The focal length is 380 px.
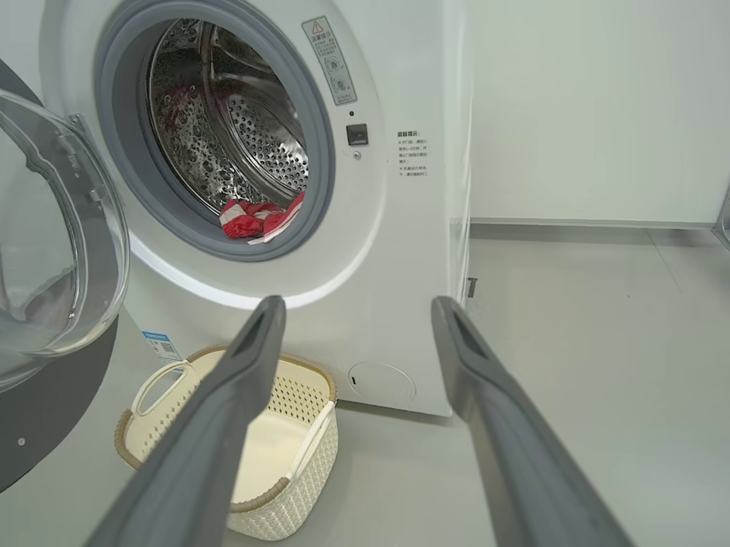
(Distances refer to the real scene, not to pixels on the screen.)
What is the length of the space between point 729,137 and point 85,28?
1.102m

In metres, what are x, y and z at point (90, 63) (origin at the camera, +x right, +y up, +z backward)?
(-0.306, 0.235, -0.405)

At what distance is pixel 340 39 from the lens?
356mm

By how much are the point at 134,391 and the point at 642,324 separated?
40.06 inches

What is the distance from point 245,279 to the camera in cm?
54.7

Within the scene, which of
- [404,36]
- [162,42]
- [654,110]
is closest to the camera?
[404,36]

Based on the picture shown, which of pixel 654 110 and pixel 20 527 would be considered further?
pixel 654 110

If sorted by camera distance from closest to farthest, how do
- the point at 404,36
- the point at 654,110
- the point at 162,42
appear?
the point at 404,36, the point at 162,42, the point at 654,110

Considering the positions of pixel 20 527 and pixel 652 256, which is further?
pixel 652 256

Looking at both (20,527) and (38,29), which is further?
(20,527)

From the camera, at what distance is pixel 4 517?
19.79 inches

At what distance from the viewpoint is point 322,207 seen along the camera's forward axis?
0.449 meters

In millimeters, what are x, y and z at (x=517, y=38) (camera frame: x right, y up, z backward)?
(306, 476, -795)

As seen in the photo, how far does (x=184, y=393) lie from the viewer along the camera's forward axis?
1.880 feet

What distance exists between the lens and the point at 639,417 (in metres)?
0.553

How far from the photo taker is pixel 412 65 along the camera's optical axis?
1.124 ft

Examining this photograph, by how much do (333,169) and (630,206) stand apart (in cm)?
79.6

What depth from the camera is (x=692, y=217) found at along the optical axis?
86.5 centimetres

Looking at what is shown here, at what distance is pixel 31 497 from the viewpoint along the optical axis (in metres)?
0.531

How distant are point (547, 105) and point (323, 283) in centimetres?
66.9

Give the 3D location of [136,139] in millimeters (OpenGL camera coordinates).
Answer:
(-301, 177, -482)

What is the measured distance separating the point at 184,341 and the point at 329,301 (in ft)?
1.062

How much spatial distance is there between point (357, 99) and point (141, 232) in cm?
37.9
